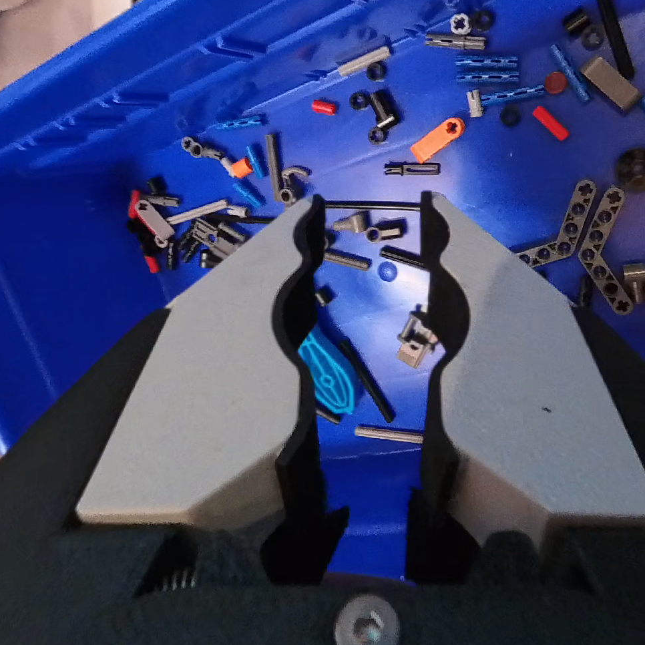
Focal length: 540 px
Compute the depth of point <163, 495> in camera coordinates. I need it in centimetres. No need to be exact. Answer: 7 cm
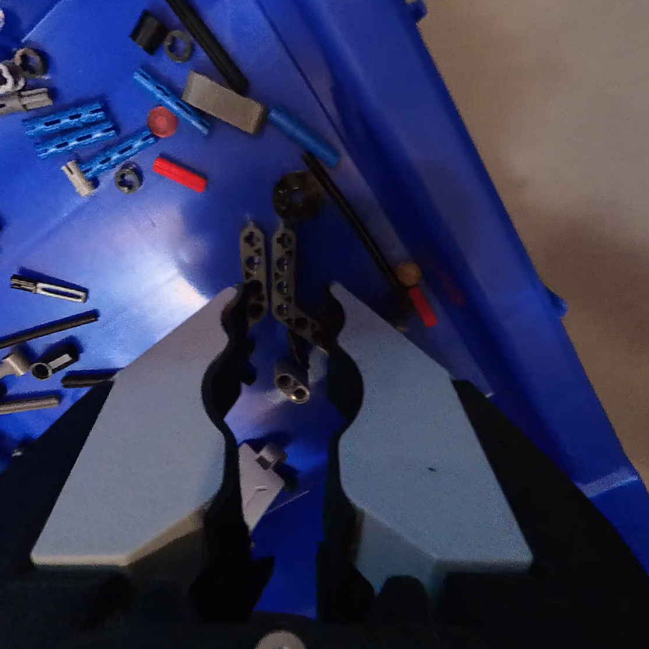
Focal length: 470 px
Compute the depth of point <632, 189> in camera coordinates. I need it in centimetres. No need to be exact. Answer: 16 cm
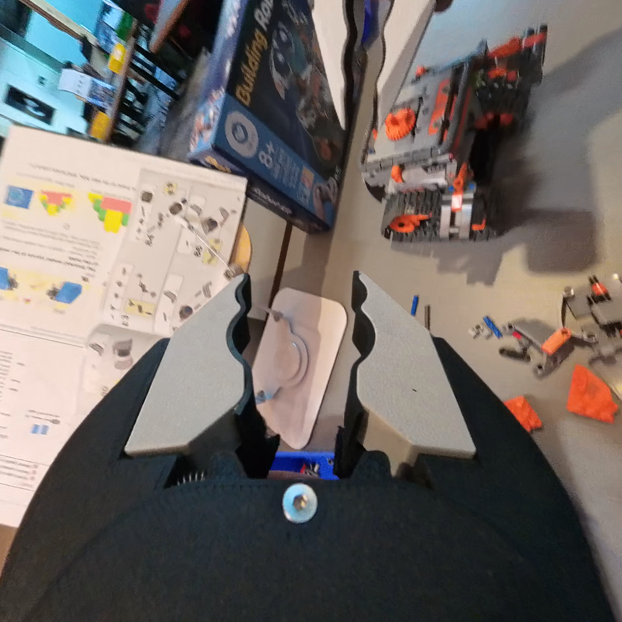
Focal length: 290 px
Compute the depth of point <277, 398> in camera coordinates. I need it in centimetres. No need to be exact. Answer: 47 cm
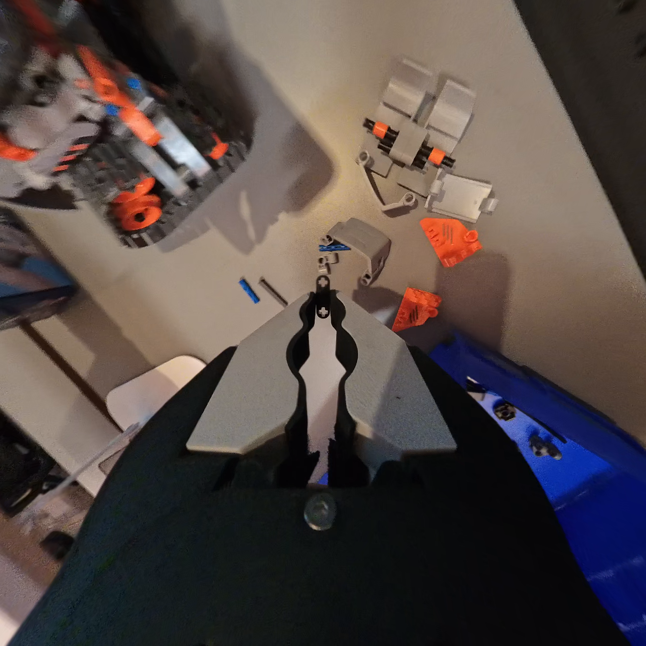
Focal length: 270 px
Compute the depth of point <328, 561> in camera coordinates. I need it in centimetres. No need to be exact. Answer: 4 cm
